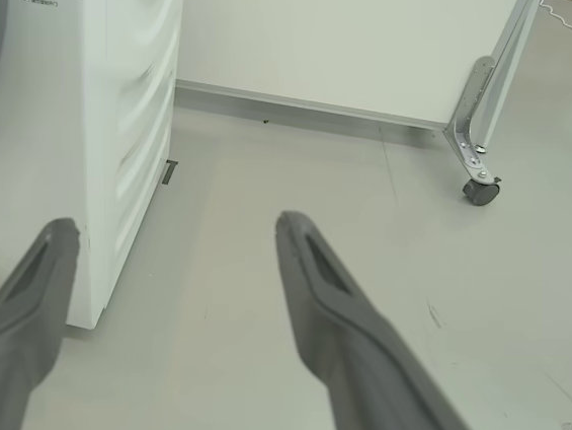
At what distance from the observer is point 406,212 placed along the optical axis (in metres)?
0.99

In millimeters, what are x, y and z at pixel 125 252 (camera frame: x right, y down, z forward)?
(-224, 55, 695)

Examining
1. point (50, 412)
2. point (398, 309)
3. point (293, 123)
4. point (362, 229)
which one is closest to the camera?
point (50, 412)

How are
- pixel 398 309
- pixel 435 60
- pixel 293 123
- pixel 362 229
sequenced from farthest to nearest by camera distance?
pixel 293 123 > pixel 435 60 > pixel 362 229 > pixel 398 309

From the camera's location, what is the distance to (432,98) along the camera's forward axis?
111.8 centimetres

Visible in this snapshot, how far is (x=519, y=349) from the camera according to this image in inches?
31.13

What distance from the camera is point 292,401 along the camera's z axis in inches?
25.10

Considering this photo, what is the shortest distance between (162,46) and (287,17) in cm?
41.3

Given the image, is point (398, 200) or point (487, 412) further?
point (398, 200)

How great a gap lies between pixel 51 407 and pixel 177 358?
0.16 m

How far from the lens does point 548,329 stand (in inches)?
32.81

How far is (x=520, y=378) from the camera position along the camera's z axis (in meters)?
0.75

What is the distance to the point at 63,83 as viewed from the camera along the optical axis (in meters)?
0.39

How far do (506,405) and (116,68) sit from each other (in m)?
0.62

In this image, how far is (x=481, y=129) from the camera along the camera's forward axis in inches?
46.22

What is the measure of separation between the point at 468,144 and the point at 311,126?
0.32 m

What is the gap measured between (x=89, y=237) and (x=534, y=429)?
0.57 m

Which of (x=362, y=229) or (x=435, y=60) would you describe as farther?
(x=435, y=60)

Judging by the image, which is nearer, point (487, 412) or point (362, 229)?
point (487, 412)

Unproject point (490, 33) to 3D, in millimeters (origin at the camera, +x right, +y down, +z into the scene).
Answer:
(389, -349, 1037)

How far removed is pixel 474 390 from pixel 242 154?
563 millimetres

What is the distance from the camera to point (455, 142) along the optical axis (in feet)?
3.65

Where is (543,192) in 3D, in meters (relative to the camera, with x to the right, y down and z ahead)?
(0.514, -0.050, 1.150)
